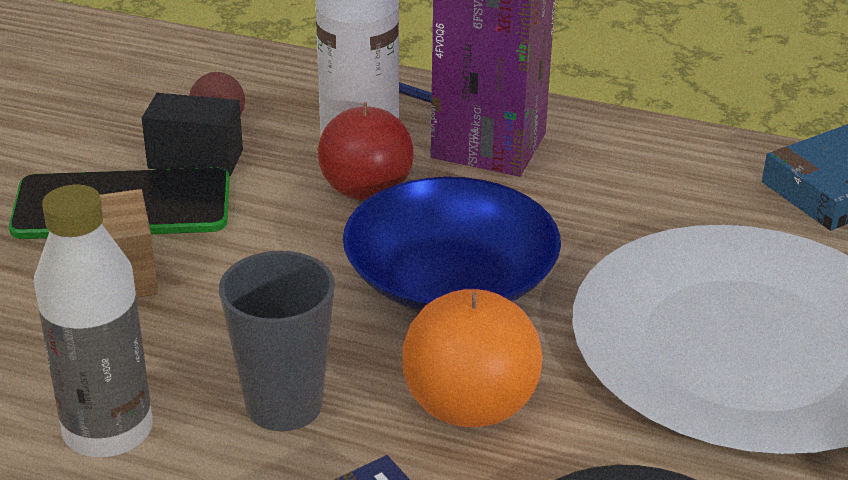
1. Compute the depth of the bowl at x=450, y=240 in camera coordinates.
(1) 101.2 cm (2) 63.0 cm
(1)
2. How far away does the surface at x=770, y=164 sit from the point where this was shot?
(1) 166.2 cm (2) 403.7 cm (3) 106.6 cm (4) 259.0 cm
(3)
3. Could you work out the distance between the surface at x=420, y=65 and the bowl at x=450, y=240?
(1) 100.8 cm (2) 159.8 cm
(2)
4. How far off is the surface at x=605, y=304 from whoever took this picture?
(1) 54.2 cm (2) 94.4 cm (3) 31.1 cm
(2)
